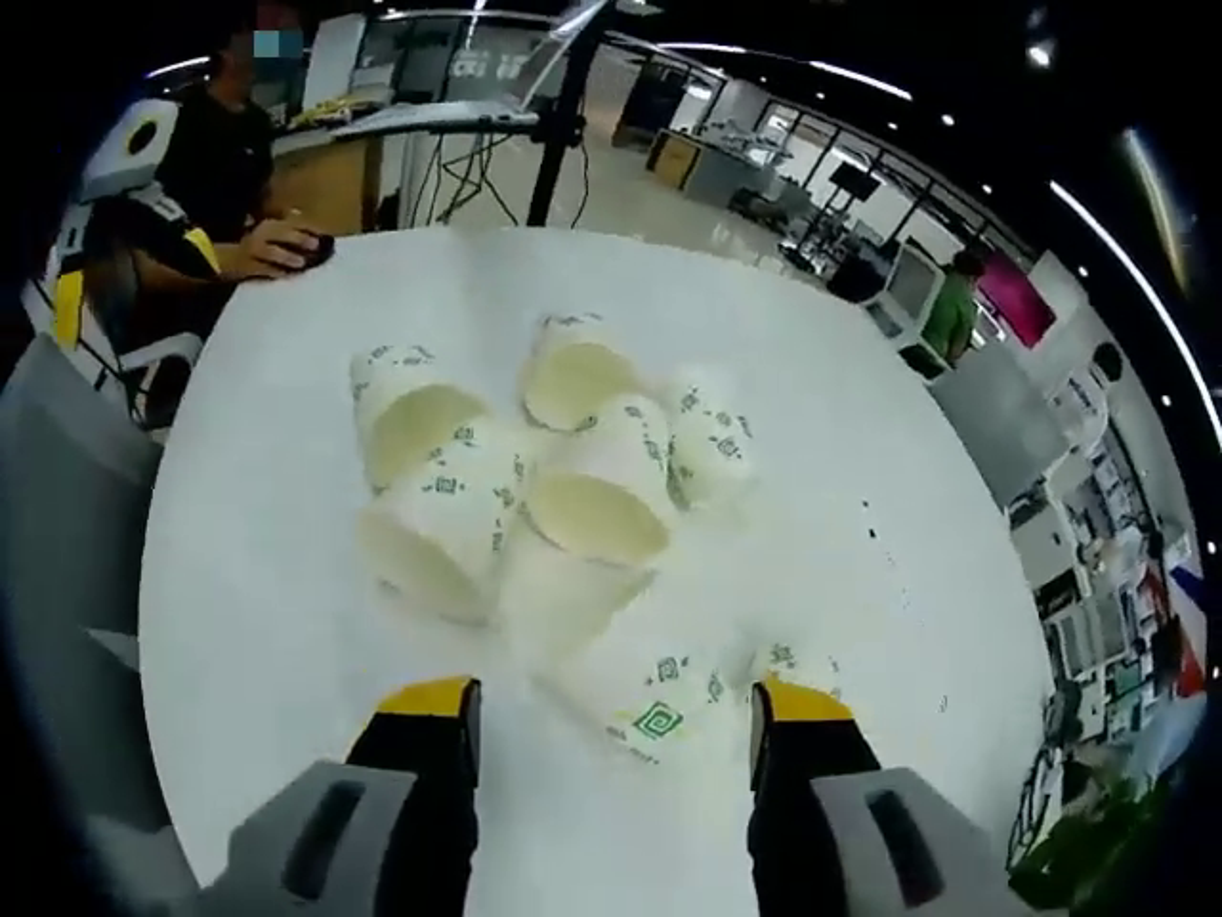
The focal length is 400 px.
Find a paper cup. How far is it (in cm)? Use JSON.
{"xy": [600, 505], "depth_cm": 20.4}
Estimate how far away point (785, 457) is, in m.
0.345
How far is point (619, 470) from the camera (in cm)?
19.5
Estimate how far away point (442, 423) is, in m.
0.189
